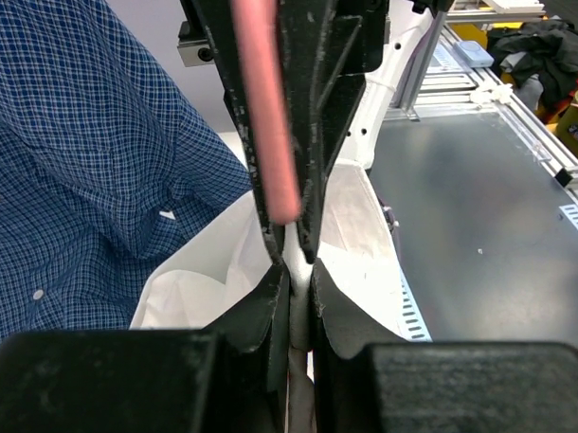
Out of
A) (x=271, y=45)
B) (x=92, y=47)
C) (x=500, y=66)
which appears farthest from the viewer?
(x=500, y=66)

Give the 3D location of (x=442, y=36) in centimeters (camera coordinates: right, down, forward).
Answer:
(45.1, -53.0, 107.9)

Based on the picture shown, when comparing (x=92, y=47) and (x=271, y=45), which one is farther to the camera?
(x=92, y=47)

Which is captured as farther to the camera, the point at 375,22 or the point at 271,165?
the point at 375,22

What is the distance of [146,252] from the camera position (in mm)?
493

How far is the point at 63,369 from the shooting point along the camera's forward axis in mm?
33

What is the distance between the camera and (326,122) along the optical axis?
12.7 centimetres

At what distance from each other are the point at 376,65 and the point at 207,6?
0.08 m

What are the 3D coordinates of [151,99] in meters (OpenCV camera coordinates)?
(-0.112, -0.095, 0.303)

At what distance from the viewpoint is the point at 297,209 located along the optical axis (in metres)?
0.09

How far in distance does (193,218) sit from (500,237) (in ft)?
1.62

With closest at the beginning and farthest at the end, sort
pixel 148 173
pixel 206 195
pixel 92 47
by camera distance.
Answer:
pixel 92 47
pixel 148 173
pixel 206 195

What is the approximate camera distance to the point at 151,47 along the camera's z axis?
63.1cm

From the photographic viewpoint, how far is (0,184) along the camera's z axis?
1.342 ft

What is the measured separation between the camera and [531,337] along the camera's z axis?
1.632 feet

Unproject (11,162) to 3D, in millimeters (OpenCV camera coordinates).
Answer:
(-294, -57, 394)

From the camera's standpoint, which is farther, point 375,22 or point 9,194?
point 9,194

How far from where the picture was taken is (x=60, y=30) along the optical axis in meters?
0.26

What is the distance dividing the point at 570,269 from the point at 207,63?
0.66 meters

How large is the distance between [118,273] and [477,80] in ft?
3.06

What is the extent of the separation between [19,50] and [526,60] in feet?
7.69

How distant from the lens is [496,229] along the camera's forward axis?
24.37 inches

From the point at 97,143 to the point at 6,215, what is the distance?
205 mm
